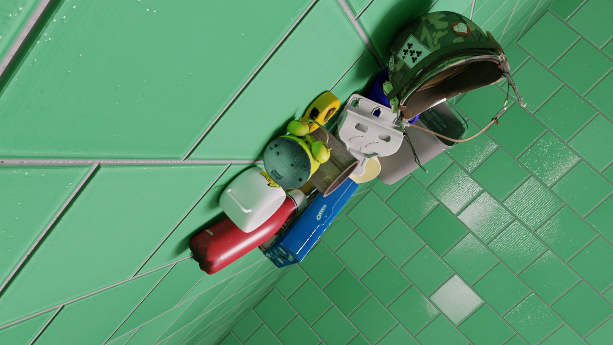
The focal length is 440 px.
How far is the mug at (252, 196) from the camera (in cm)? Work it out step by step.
Opposite edges: (228, 217), (269, 176)
Actual span across the line of sight ≈ 9.2 cm
Apparent span = √((269 - 228)² + (217 - 176)²) = 58 px
Depth = focal length × actual span / apparent span = 440 × 9.2 / 58 = 69.8 cm
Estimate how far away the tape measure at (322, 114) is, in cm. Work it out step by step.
Opposite edges: (340, 101), (309, 132)
Actual span across the line of sight ≈ 7.1 cm
Apparent span = √((340 - 309)² + (132 - 101)²) = 44 px
Depth = focal length × actual span / apparent span = 440 × 7.1 / 44 = 71.0 cm
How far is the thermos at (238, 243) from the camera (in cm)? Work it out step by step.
Opposite edges: (195, 260), (305, 194)
Actual span across the line of sight ≈ 23.4 cm
Apparent span = √((305 - 195)² + (260 - 194)²) = 128 px
Depth = focal length × actual span / apparent span = 440 × 23.4 / 128 = 80.4 cm
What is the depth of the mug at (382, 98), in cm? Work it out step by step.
Opposite edges: (370, 86), (419, 115)
Actual span across the line of sight ≈ 11.3 cm
Apparent span = √((419 - 370)² + (115 - 86)²) = 57 px
Depth = focal length × actual span / apparent span = 440 × 11.3 / 57 = 87.2 cm
